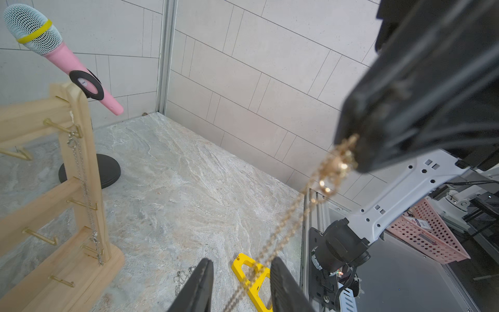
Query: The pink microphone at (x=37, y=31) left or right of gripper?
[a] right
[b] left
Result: b
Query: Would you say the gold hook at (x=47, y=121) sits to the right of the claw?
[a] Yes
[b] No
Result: b
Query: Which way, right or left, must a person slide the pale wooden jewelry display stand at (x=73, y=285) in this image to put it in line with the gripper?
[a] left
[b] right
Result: b
